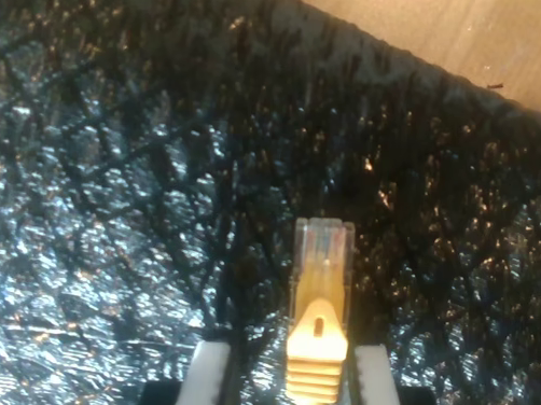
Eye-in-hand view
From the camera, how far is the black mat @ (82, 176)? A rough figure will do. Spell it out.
Five inches
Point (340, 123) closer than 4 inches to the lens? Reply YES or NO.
NO
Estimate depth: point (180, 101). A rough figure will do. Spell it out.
Five inches
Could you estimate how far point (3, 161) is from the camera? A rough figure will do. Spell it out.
Five inches
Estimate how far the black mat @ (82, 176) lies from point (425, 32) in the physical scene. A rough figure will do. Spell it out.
Three inches
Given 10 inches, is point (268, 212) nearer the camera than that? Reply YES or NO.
YES
